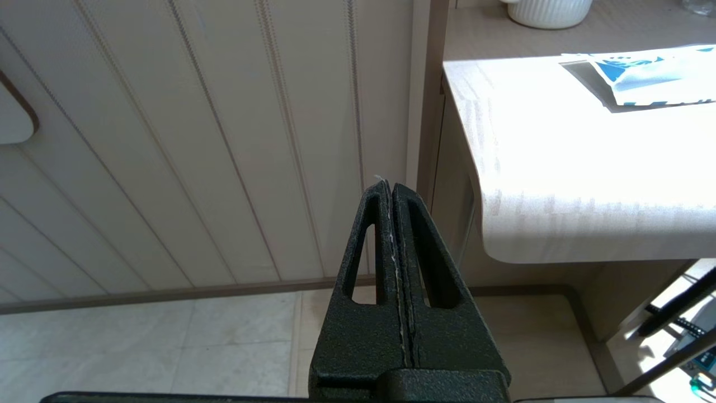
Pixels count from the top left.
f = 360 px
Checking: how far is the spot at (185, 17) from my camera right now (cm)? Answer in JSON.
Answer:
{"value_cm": 51.4}
